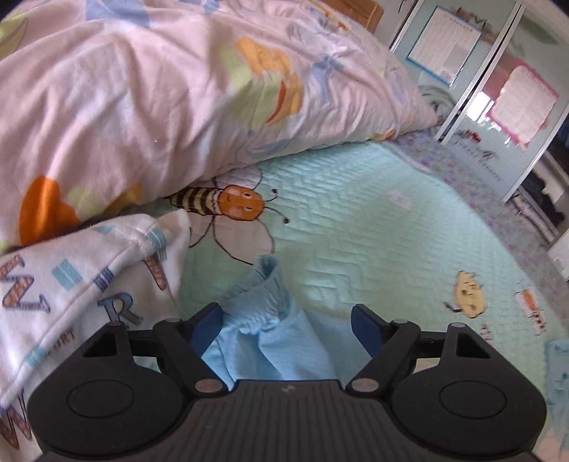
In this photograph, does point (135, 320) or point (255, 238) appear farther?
point (255, 238)

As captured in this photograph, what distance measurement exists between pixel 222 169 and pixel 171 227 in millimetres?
118

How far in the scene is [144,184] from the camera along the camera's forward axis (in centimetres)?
15.2

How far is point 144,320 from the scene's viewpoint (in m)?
0.12

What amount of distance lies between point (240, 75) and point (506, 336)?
1.531ft

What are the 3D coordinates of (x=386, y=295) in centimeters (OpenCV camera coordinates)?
(9.5, 4.8, 24.2)

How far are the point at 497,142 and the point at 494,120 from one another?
6.92 inches

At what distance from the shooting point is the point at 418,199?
1.394 feet

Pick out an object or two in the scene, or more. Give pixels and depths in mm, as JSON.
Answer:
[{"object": "bed", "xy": [356, 213], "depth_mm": 314}]

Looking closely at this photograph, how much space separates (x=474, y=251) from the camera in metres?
0.40

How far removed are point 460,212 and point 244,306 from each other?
0.54m

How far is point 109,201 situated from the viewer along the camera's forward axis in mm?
133

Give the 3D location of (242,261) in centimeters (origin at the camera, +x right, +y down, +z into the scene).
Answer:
(-3.6, 1.2, 21.0)

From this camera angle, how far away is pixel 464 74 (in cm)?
137.8

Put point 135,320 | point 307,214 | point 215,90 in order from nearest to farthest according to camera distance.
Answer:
point 135,320 → point 215,90 → point 307,214

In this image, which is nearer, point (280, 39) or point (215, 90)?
point (215, 90)

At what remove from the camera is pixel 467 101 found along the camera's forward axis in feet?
4.82

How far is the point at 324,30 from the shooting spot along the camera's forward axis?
27.2 cm
